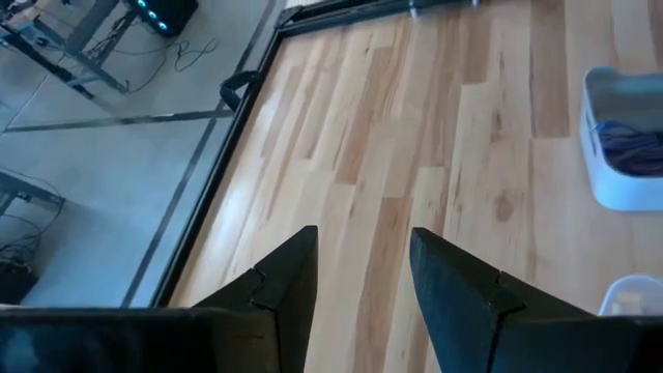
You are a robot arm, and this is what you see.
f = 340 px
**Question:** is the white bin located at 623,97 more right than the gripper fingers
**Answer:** Yes.

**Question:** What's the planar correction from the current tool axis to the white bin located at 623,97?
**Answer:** Right 0.308 m, then up 0.025 m.

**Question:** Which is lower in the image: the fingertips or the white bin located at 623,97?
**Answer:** The fingertips.

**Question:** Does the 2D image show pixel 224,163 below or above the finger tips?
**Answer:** Above.

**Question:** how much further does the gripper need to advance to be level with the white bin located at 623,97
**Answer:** 0.283 m.

